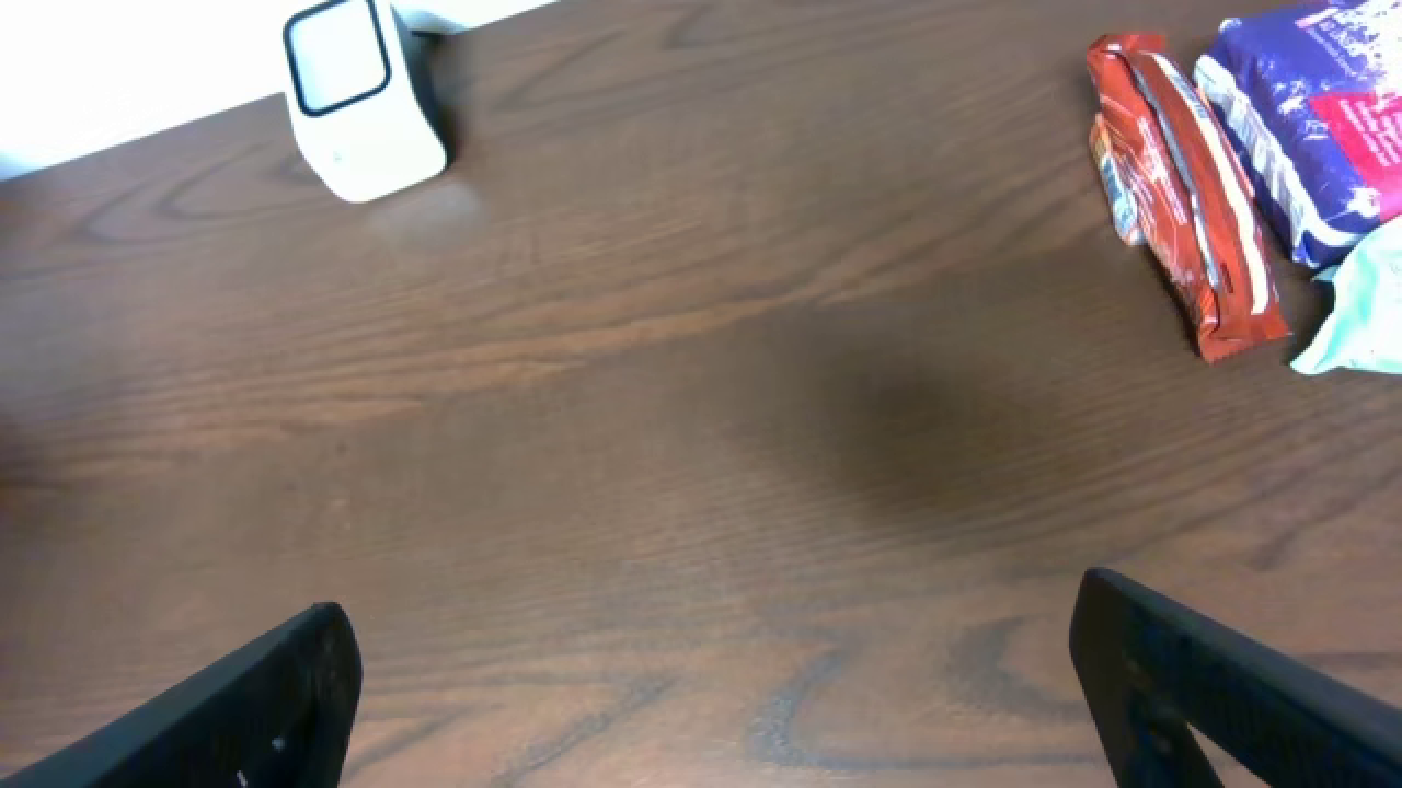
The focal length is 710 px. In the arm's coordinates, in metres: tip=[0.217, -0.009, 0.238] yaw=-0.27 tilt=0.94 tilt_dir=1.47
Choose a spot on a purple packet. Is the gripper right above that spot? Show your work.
Purple packet: at (1297, 75)
Going straight down, the gripper lands at: (824, 733)
Offset right in the picture ≈ 0.247 m
Offset up in the picture ≈ 0.275 m
Picture right, in the arm's axes = (cos(yaw), sin(yaw)) = (cos(-0.27), sin(-0.27)) = (0.964, -0.267)
Picture up, in the arm's axes = (-sin(yaw), cos(yaw)) = (0.267, 0.964)
Move = offset right · picture right + offset up · picture up = 0.247 · (0.964, -0.267) + 0.275 · (0.267, 0.964) = (0.312, 0.199) m
New position = tip + move = (0.217, -0.009) + (0.312, 0.199) = (0.529, 0.190) m
Length of the move = √(0.312² + 0.199²) = 0.370 m
Lined up (within 0.02 m)? 0.370 ≥ 0.02, so no
